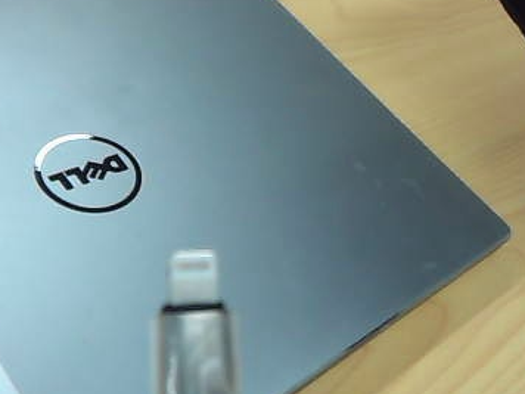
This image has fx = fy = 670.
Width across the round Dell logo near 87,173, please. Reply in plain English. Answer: It measures about 4.0 cm.
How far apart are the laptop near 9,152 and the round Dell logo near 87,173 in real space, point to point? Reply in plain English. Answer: Estimated: 3.0 cm.
